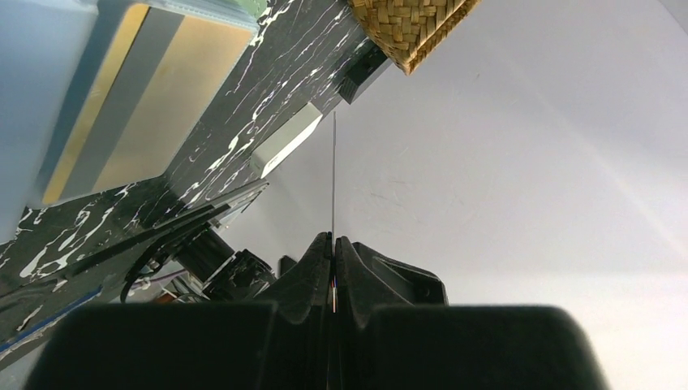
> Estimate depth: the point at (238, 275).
Approx. 18.2 inches.
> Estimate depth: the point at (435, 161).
Approx. 27.3 inches.
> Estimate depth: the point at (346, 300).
Approx. 3.0 inches.
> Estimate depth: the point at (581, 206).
Approx. 26.6 inches.
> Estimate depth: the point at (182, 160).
Approx. 9.7 inches.
